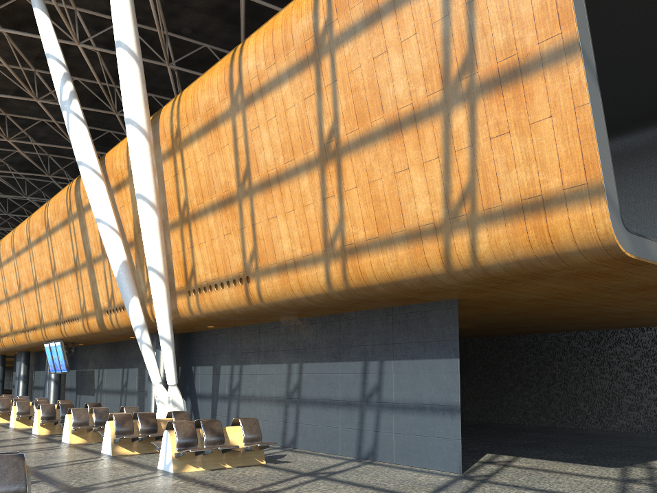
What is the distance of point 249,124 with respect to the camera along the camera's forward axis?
1193 centimetres

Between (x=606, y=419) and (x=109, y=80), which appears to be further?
(x=109, y=80)

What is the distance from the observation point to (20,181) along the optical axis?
50902mm

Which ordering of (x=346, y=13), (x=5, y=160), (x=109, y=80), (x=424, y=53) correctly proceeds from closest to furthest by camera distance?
(x=424, y=53) < (x=346, y=13) < (x=109, y=80) < (x=5, y=160)

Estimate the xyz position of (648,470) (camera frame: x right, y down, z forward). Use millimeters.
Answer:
(5714, 3986, 10426)

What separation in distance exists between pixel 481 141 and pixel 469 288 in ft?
8.16

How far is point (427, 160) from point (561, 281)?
103 inches

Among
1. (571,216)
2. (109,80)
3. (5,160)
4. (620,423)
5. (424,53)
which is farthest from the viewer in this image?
(5,160)

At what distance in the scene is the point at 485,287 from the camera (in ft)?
30.8

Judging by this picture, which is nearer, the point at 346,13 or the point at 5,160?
the point at 346,13

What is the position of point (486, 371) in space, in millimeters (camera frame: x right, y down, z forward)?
(5955, 4691, 22376)

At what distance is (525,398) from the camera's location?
20951mm

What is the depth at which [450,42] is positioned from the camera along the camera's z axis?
8.25 meters

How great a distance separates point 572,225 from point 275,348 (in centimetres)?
919

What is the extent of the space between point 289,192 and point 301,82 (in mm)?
1911

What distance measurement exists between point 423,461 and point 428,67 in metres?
6.68

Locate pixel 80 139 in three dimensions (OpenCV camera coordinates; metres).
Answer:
(-6.82, -2.90, 17.14)

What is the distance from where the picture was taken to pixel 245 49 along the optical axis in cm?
1192

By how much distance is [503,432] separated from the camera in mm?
17956

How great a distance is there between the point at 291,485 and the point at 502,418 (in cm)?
1458

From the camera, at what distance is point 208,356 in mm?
17475

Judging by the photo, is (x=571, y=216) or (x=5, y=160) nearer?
(x=571, y=216)

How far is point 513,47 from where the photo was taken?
24.8ft
